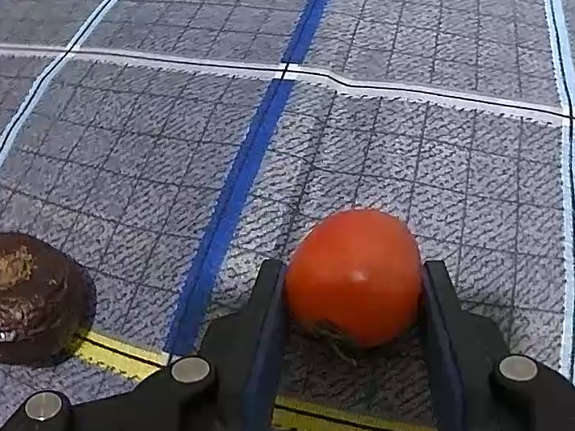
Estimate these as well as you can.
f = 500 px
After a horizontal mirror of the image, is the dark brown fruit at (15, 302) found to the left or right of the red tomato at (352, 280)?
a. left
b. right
b

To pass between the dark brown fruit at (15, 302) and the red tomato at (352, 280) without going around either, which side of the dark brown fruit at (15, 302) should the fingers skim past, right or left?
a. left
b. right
b

